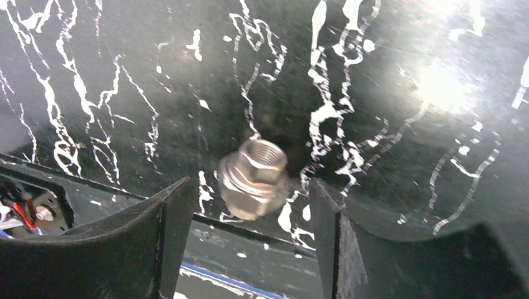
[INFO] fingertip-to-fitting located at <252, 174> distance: 10 millimeters
